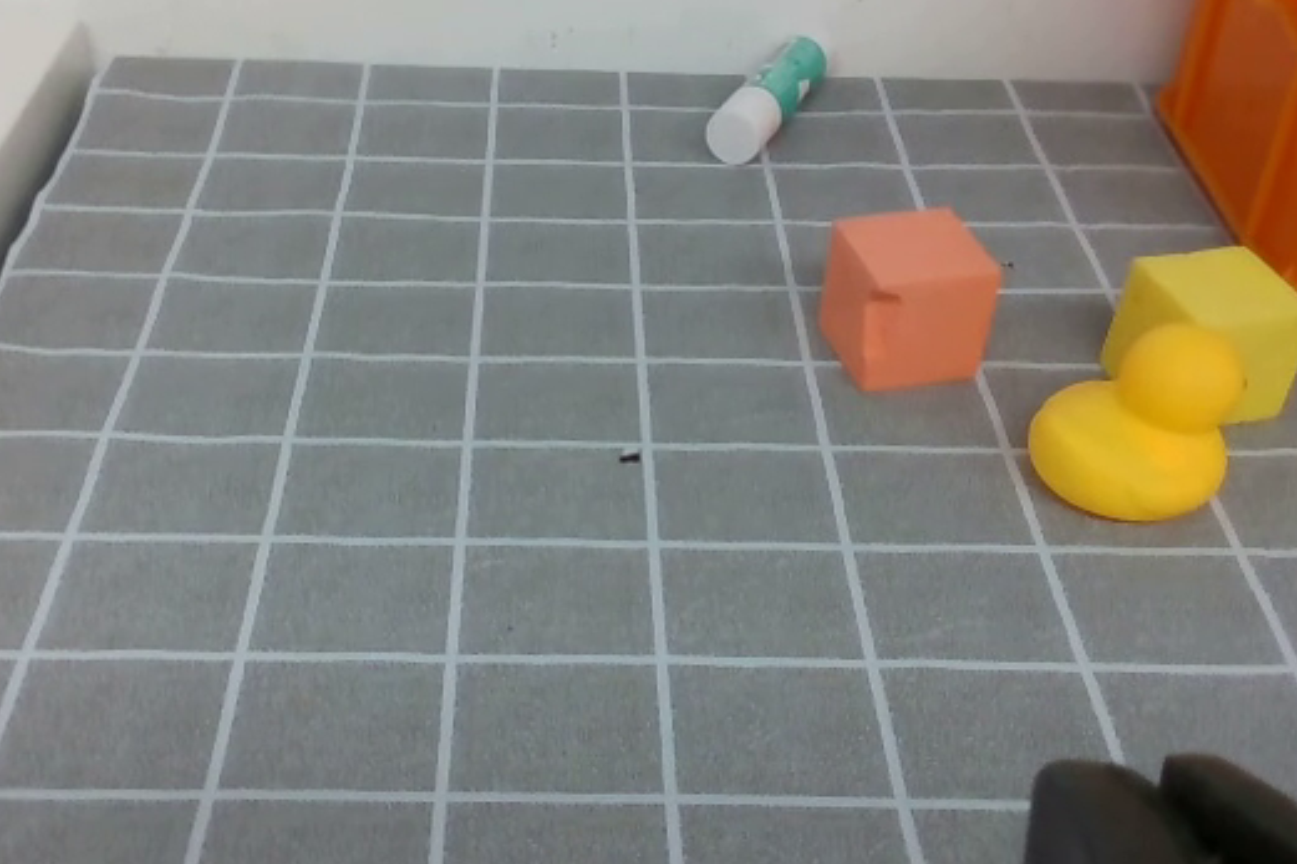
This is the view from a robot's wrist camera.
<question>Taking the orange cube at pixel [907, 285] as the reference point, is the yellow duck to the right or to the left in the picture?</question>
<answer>Right</answer>
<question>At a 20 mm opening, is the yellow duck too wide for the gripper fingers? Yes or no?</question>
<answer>Yes</answer>
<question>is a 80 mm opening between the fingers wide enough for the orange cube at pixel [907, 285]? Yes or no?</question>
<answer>Yes</answer>
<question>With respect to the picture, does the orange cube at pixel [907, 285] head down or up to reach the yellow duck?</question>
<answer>Down</answer>
